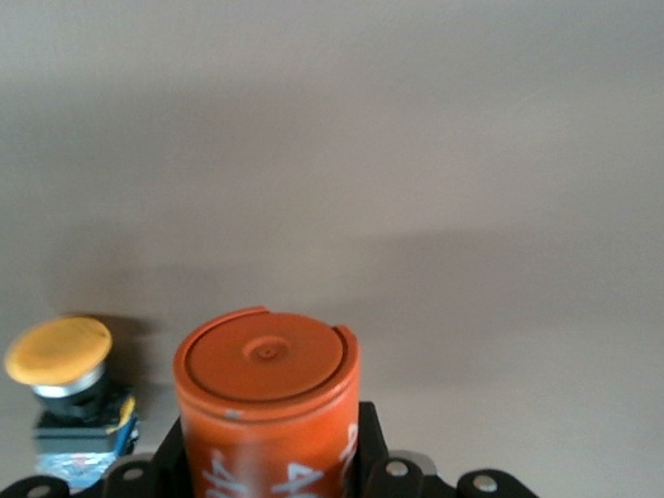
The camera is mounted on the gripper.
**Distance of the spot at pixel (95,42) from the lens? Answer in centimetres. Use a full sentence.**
The image puts the spot at pixel (95,42) at a depth of 16.6 centimetres.

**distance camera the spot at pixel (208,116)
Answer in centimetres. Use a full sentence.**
The depth of the spot at pixel (208,116) is 17.9 centimetres.

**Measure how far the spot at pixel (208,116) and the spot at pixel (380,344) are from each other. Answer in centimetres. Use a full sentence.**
The distance of the spot at pixel (208,116) from the spot at pixel (380,344) is about 12.6 centimetres.

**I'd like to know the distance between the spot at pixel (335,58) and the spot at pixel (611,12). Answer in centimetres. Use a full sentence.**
The real-world distance between the spot at pixel (335,58) and the spot at pixel (611,12) is approximately 9.6 centimetres.

